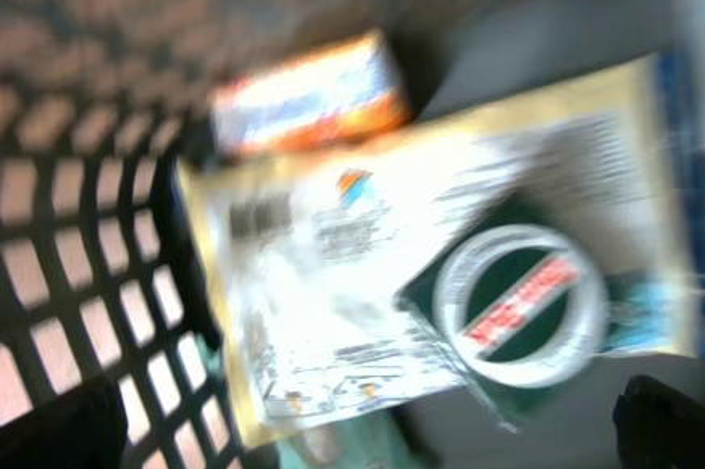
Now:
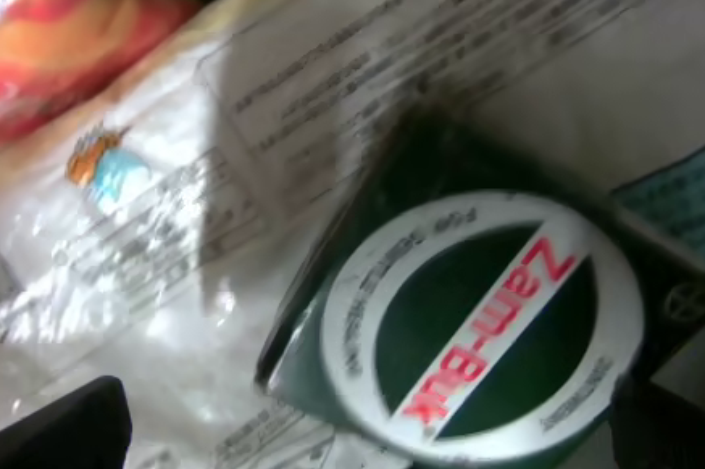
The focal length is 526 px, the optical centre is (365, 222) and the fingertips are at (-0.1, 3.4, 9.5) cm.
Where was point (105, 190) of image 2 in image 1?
[349, 196]
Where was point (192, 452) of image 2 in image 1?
[325, 348]
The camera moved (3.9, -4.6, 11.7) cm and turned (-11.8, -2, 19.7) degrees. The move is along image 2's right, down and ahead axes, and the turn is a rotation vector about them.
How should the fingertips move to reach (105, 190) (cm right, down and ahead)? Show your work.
Same point in image 1: (349, 196)
Lens distortion: small
Without the rotation = (349, 196) rotated by (11.8, 2, -19.7) degrees = (340, 91)
Disparity in x = 340 - 105 = 235 px
Pixels from centre = 340 - 365 = -25 px
Depth = (focal length × move right - pixels from centre × move ahead) / disparity = (526 × 3.9 - (-25) × 11.7) / 235 = (2051.4 - (-292.5)) / 235 = 2343.9 / 235 = 10.0 cm
Right of the camera = (x - centre x) × depth / focal length = (105 - 365) × 10.0 / 526 = -4.9 cm
Down from the camera = (y - centre y) × depth / focal length = (190 - 222) × 10.0 / 526 = -0.6 cm
From the fingertips = (right, down, depth) - fingertips = (-4.9, -0.6, 10.0) - (-0.1, 3.4, 9.5) = (-4.8, -4.0, 0.5) cm
Is that point where the fingertips would close? no
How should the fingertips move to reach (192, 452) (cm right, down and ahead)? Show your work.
Same point in image 1: (325, 348)
Lens distortion: small
Without the rotation = (325, 348) rotated by (11.8, 2, -19.7) degrees = (369, 242)
Disparity in y = 242 - 452 = -210 px
Pixels from centre = 242 - 222 = 20 px
Depth = (focal length × move down - pixels from centre × move ahead) / disparity = (526 × (-4.6) - 20 × 11.7) / (-210) = (-2419.6 - 234) / (-210) = -2653.6 / (-210) = 12.6 cm
Right of the camera = (x - centre x) × depth / focal length = (192 - 365) × 12.6 / 526 = -4.1 cm
Down from the camera = (y - centre y) × depth / focal length = (452 - 222) × 12.6 / 526 = 5.5 cm
From the fingertips = (right, down, depth) - fingertips = (-4.1, 5.5, 12.6) - (-0.1, 3.4, 9.5) = (-4.0, 2.1, 3.1) cm
Is that point where the fingertips would close? no
